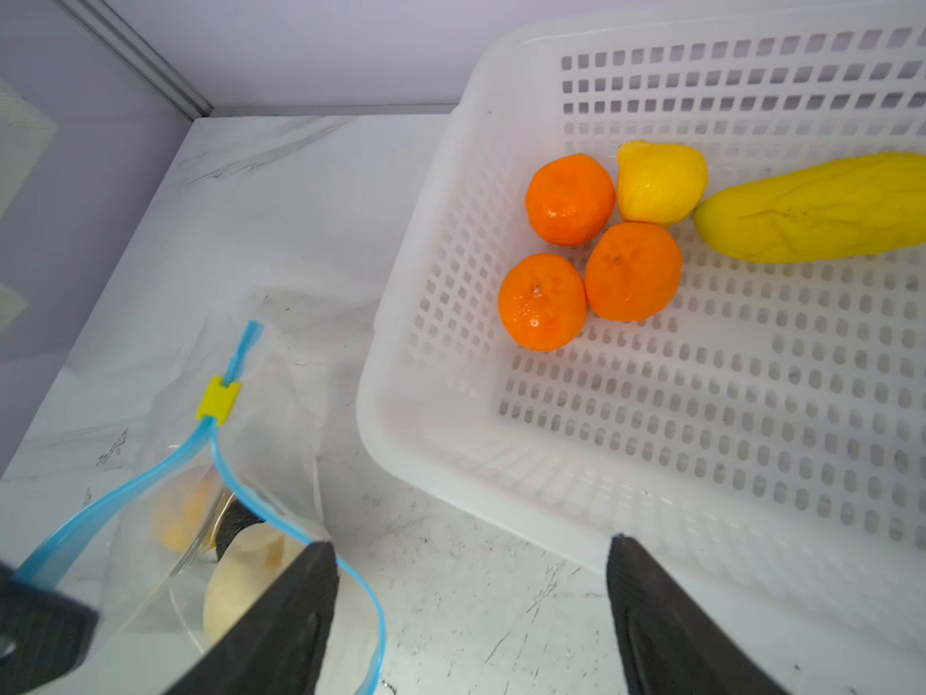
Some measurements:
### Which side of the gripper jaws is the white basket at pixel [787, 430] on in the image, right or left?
Right.

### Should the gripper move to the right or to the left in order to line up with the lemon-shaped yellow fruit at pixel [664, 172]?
Right.

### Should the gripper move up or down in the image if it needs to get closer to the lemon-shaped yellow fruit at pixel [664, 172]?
Up.

